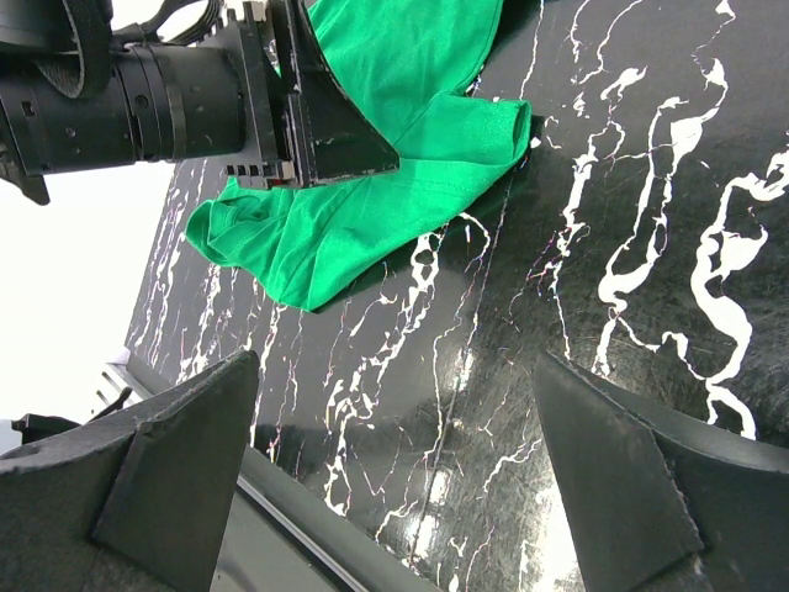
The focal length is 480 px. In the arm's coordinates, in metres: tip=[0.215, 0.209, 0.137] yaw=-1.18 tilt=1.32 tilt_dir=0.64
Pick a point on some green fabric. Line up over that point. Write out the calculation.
Green fabric: at (407, 58)
Going straight down, the gripper lands at: (572, 403)
Error right in the image ≈ -0.074 m
Error up in the image ≈ 0.250 m
Image right, in the arm's axes = (cos(yaw), sin(yaw)) = (cos(-1.18), sin(-1.18)) = (0.381, -0.925)
Image up, in the arm's axes = (-sin(yaw), cos(yaw)) = (0.925, 0.381)
Move = error right · image right + error up · image up = -0.074 · (0.381, -0.925) + 0.250 · (0.925, 0.381) = (0.203, 0.164) m
New position = tip + move = (0.215, 0.209) + (0.203, 0.164) = (0.418, 0.373) m
Distance to move = √(0.203² + 0.164²) = 0.261 m
Lined up before moving (within 0.02 m)? 0.261 ≥ 0.02, so no
